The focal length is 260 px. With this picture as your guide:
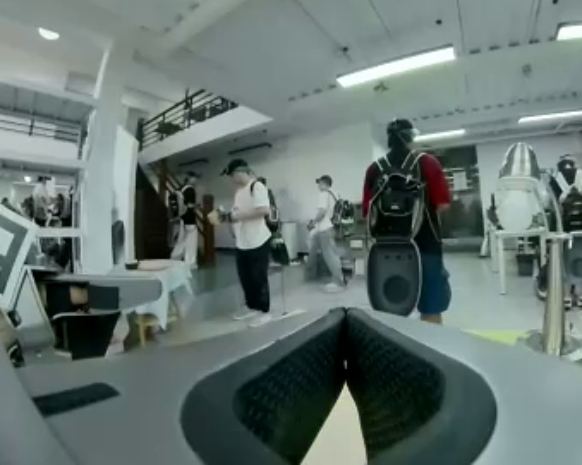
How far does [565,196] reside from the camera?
1493 mm

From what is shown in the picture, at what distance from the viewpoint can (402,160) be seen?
140.2 centimetres

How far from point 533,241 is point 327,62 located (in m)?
3.939

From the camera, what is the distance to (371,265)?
4.780 feet

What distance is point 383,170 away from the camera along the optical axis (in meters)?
1.442

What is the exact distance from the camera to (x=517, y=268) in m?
3.185

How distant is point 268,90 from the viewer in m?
3.392

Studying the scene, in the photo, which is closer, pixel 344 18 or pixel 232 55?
pixel 344 18

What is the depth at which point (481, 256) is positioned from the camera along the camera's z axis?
4482mm

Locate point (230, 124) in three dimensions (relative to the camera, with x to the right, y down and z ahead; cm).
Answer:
(-117.9, -196.7, 462.6)

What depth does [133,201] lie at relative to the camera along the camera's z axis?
401.7cm

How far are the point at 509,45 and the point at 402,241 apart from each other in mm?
2775

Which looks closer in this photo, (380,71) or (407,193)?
(407,193)

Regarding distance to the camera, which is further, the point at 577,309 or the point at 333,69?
the point at 333,69

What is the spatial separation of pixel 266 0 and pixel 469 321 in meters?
3.464

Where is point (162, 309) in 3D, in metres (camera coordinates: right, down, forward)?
(-0.983, 0.599, 1.968)

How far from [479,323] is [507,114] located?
12.601ft
